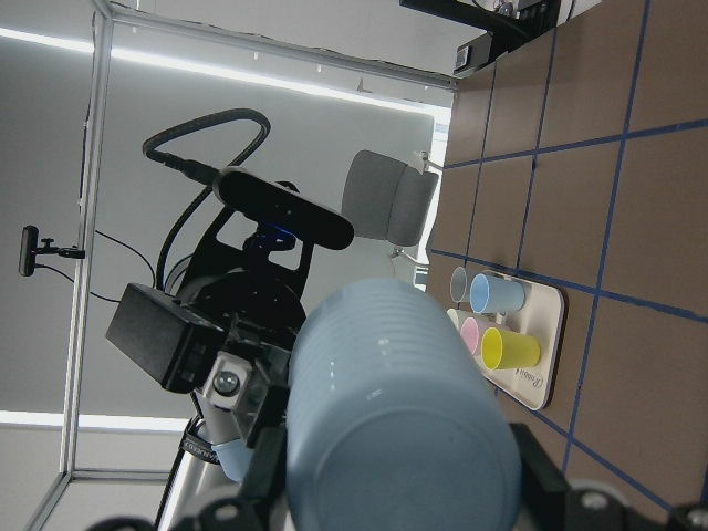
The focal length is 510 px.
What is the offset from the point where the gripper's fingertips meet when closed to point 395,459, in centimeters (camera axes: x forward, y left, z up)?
(-2.8, 0.2, 0.8)

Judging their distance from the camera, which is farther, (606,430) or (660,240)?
(606,430)

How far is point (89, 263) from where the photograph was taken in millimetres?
1271

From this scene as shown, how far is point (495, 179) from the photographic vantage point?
116.0cm

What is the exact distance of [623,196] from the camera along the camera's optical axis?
764 mm

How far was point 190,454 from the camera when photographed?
475mm

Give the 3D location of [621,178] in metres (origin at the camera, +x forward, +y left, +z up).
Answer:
(0.773, -0.398, 0.131)

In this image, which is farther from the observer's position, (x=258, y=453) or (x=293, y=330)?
(x=293, y=330)

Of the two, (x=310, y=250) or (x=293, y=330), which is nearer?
(x=293, y=330)

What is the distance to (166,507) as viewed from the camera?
464 millimetres

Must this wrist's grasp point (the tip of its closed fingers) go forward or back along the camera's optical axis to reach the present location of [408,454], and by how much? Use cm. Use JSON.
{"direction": "back", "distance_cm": 2.8}

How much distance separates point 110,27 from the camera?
1.21 m

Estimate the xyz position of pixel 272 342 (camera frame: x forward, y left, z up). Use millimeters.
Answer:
(231, 38, -34)

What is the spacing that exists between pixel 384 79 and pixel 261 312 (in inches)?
50.76

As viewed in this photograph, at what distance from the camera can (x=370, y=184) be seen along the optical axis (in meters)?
2.38

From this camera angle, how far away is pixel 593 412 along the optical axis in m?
0.78

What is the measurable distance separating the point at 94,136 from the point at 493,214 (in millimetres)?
952

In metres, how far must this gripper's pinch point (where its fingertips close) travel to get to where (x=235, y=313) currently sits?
0.10

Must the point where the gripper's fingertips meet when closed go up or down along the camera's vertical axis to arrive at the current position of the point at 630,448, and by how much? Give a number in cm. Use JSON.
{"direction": "down", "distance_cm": 19.2}

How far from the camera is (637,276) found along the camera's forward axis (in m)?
0.72

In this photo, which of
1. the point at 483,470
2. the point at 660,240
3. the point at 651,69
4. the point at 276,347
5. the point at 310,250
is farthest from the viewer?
the point at 651,69

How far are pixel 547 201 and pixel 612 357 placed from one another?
12.77 inches

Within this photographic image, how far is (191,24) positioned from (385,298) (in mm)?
1304

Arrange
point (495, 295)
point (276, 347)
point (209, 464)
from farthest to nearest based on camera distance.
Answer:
point (495, 295) > point (209, 464) > point (276, 347)

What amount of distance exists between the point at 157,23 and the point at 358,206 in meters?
1.28

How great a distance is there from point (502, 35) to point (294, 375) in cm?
120.7

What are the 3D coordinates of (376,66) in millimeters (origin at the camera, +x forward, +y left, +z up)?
(1382, -55, 534)
